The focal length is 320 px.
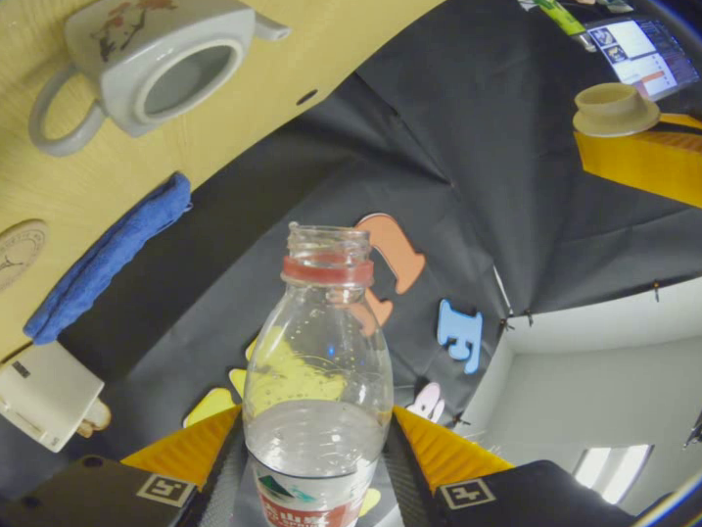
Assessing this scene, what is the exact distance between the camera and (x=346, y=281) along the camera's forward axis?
10.8 centimetres

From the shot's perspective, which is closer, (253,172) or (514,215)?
(253,172)

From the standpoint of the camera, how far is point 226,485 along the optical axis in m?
0.074

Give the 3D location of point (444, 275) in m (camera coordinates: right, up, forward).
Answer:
(0.359, -0.051, 1.161)

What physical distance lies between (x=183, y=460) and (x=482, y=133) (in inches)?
41.65

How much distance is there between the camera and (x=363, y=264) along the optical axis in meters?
0.112

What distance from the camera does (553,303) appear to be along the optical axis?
1431mm

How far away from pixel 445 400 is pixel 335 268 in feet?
4.264

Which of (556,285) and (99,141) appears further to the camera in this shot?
(556,285)

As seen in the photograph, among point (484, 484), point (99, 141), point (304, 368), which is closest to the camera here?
point (484, 484)

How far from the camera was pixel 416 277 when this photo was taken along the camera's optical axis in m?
1.059

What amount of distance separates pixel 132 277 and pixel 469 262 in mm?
1197

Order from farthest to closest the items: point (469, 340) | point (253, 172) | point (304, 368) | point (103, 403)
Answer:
point (469, 340) > point (253, 172) > point (103, 403) > point (304, 368)

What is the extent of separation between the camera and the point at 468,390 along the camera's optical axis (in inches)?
50.26

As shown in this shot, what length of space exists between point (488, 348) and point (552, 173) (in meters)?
0.963

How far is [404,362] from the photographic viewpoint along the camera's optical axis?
100.9cm

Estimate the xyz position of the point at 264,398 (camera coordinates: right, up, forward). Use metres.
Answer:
(-0.030, -0.056, 0.102)

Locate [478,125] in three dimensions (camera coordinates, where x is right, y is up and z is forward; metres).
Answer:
(0.405, 0.482, 0.833)

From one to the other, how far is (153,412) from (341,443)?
2.175ft

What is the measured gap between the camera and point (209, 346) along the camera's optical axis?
0.618m

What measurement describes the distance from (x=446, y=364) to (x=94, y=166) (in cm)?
128.2

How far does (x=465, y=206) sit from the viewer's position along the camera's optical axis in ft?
3.870

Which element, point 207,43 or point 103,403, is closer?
point 207,43
